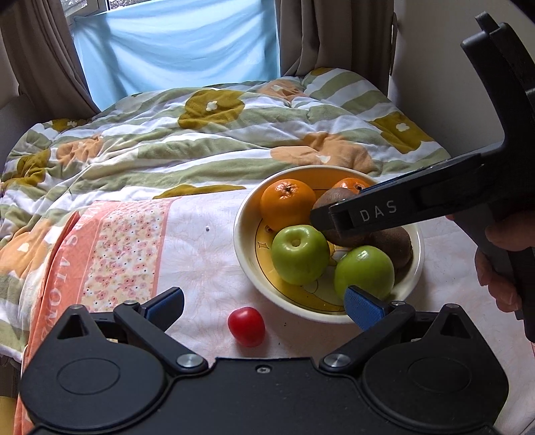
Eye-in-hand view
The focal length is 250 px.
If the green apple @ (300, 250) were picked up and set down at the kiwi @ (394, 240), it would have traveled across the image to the right.
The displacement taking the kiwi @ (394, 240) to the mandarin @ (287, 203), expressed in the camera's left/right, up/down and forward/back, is 105 millimeters to the left, 37 millimeters up and 26 millimeters forward.
